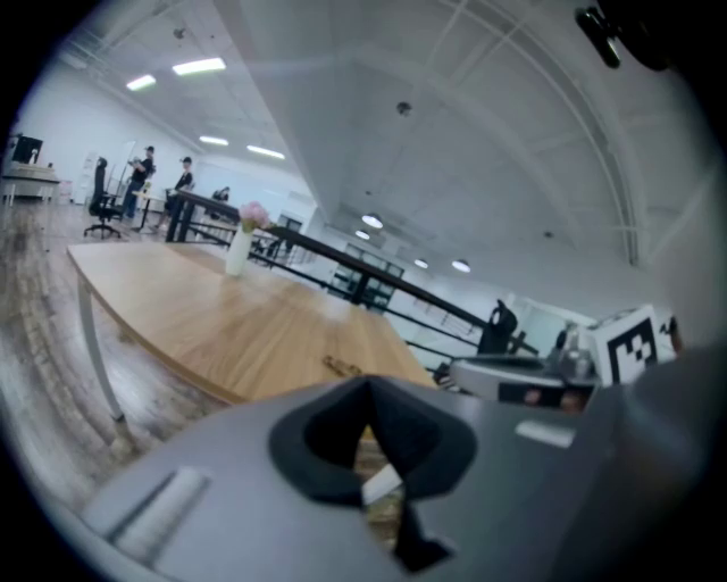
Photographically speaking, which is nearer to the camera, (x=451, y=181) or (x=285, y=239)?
(x=285, y=239)

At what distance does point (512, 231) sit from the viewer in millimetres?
3235

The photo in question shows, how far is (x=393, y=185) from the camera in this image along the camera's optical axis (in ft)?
12.327

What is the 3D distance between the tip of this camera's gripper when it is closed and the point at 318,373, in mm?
254

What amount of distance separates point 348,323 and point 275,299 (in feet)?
0.933

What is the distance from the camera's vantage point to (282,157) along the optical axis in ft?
11.739

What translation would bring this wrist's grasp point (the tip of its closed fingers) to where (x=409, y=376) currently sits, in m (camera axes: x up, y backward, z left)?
(-0.193, -0.339, -0.118)

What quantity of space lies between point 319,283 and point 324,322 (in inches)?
22.24

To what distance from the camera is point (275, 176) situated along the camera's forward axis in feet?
13.094

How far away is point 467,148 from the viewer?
6.672ft

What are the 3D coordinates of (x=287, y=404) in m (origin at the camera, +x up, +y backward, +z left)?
(-0.048, -0.061, 0.032)

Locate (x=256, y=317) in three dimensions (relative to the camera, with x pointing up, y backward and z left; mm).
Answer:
(-70, -395, 281)

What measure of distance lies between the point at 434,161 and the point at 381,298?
18.908 ft

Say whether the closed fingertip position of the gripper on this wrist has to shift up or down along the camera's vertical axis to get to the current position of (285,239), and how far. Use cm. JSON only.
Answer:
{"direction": "up", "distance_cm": 36.1}

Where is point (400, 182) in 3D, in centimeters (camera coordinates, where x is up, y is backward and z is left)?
(252.0, -355.6, -82.0)

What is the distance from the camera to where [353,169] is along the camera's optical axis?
3.616 metres

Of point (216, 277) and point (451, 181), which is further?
point (451, 181)

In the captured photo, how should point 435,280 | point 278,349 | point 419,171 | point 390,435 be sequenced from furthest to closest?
1. point 435,280
2. point 419,171
3. point 278,349
4. point 390,435

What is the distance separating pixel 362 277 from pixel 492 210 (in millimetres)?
3828

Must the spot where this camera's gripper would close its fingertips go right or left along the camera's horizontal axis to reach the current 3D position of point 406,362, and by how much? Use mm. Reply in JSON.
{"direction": "right", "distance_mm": 128}

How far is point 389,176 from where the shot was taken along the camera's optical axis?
3.498 metres

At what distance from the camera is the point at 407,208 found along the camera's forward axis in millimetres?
4467

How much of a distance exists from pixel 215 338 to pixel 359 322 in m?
0.539

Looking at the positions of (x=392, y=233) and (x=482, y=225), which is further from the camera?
(x=392, y=233)

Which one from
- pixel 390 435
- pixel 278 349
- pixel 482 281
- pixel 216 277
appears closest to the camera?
pixel 390 435

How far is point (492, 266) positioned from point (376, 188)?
175.40 inches

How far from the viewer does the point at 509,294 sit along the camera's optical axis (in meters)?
4.421
